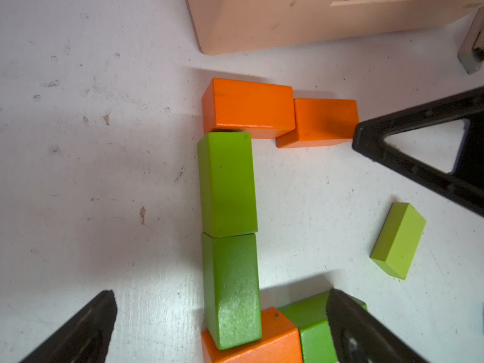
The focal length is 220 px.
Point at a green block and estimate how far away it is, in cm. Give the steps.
Pixel: (225, 152)
Endpoints: (223, 132), (230, 235)
Size in pixels = √((230 - 223)² + (235 - 132)²) = 103 px
True size ≈ 5.8 cm
Depth = focal length × true size / size in pixels = 220 × 5.8 / 103 = 12.4 cm
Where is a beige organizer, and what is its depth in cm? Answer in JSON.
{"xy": [245, 18], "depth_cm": 13.1}
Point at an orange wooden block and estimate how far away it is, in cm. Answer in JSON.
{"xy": [327, 119], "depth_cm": 15.8}
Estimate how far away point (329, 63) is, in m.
0.200
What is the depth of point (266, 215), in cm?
17.0
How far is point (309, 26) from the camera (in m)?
0.160
